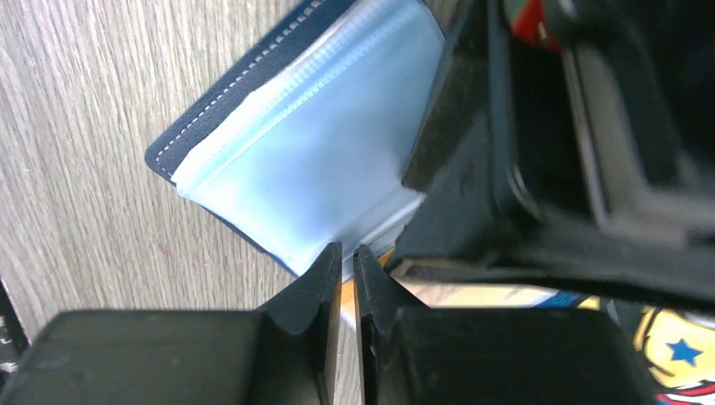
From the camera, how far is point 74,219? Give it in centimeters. ~14.3 cm
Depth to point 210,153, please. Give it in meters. ~0.131 m
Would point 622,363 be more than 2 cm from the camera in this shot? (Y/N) Y
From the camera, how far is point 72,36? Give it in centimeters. ~11.2 cm
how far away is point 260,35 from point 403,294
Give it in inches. ~3.5 in
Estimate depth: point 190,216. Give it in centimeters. ~14.6 cm
